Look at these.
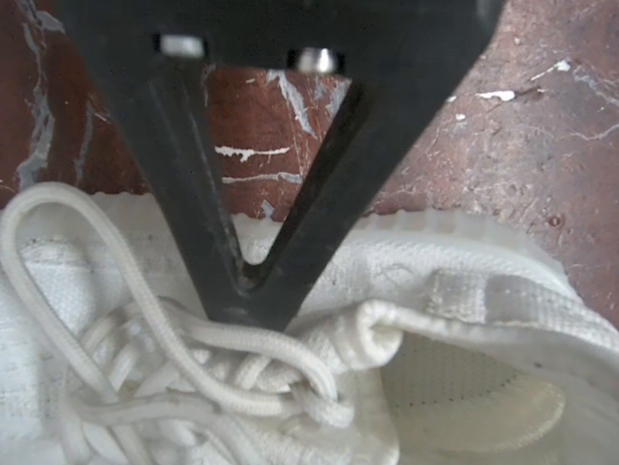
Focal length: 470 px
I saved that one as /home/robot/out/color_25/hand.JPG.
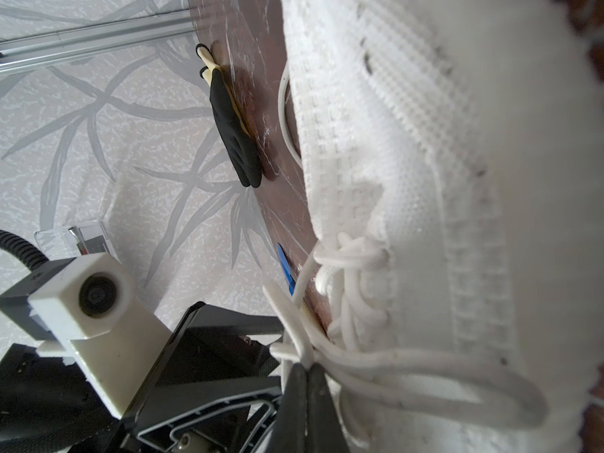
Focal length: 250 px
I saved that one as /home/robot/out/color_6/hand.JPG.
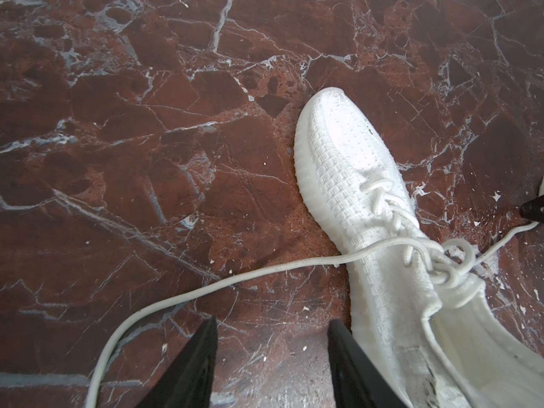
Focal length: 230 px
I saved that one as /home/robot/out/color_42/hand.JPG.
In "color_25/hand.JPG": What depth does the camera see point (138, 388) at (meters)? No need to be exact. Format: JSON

{"value_m": 0.12}

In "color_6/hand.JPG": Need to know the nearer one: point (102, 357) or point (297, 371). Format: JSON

{"value": "point (297, 371)"}

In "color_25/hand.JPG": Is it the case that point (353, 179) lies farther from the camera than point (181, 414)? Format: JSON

{"value": false}

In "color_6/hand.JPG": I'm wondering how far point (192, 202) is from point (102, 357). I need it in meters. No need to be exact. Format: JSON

{"value_m": 0.51}

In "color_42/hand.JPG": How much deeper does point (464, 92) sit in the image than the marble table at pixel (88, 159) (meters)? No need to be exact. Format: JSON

{"value_m": 0.12}

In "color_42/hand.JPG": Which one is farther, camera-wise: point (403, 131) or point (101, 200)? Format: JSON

{"value": "point (403, 131)"}

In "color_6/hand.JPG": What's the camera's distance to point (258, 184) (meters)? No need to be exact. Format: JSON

{"value_m": 0.40}

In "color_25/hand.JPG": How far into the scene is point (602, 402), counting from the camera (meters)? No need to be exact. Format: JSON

{"value_m": 0.09}

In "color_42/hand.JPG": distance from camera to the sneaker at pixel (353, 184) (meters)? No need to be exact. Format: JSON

{"value_m": 0.17}

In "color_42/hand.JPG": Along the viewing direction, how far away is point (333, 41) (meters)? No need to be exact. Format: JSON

{"value_m": 0.26}

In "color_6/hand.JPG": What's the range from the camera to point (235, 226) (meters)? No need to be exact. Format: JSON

{"value_m": 0.64}

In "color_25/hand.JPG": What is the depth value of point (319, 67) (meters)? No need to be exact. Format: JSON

{"value_m": 0.07}

